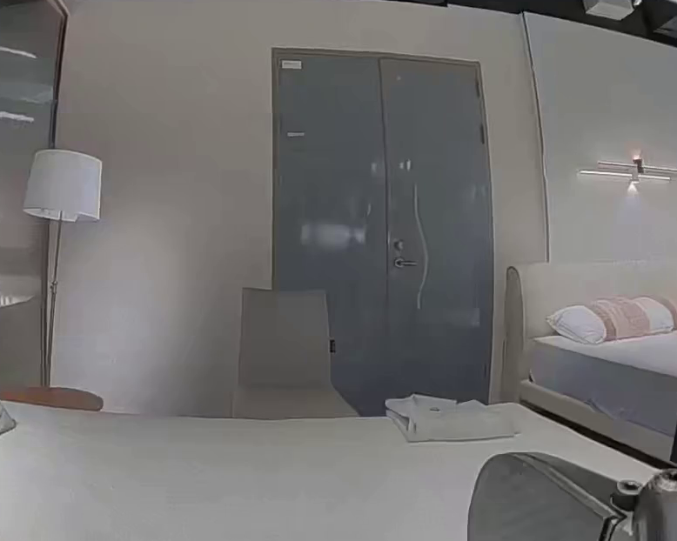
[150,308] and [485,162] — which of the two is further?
[485,162]

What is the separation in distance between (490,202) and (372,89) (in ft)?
3.50

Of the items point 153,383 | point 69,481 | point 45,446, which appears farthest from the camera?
point 153,383

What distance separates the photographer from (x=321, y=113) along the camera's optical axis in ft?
9.82

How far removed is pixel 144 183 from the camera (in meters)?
2.75

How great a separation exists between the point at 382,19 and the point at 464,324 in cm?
208.3

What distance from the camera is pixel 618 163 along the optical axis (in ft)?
11.21

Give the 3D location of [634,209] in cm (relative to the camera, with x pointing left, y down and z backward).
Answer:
(-231.4, -40.6, -343.7)

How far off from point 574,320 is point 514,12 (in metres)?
2.23

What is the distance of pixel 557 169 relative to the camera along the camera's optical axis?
10.842 feet

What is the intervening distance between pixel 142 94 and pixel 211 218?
0.91 m

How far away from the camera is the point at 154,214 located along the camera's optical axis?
2.76 metres

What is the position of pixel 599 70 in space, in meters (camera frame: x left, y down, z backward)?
(-2.127, -1.472, -3.410)

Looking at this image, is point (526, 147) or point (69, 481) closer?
point (69, 481)

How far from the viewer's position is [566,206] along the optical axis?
3.31 m

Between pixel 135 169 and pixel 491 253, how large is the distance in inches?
91.54

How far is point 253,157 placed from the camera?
289.1 cm

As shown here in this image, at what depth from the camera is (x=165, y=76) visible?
109.67 inches

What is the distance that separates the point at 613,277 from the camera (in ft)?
10.43

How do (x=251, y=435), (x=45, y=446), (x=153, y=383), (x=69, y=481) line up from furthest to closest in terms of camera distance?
1. (x=153, y=383)
2. (x=251, y=435)
3. (x=45, y=446)
4. (x=69, y=481)

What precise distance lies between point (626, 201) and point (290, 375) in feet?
9.67

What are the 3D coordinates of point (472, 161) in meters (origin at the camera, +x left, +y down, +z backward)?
(-0.902, -0.698, -3.187)

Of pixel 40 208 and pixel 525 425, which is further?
pixel 40 208
